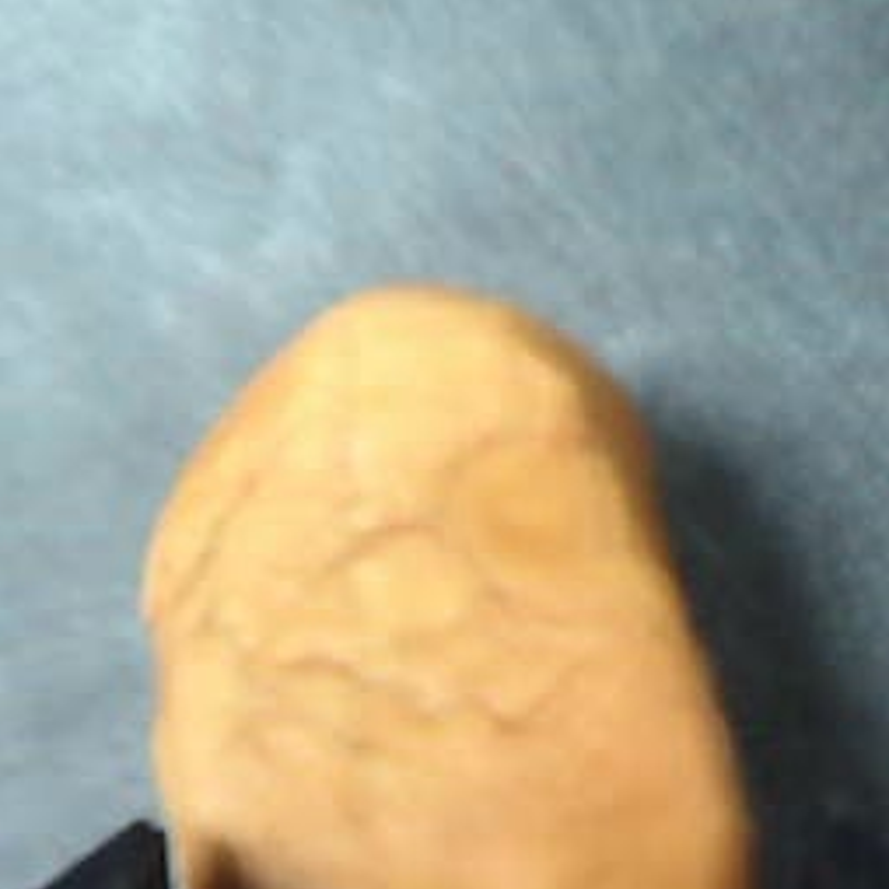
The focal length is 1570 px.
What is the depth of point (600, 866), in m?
0.10
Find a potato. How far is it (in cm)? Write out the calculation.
Pixel: (446, 778)
Endpoints: (178, 860), (731, 734)
Span in pixels = sqrt((731 - 178)^2 + (860 - 734)^2) = 567 px
Actual span ≈ 4.1 cm
Depth = focal length * actual span / span in pixels = 1570 * 4.1 / 567 = 11.4 cm
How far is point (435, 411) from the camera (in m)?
0.12
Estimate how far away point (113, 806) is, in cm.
17.9
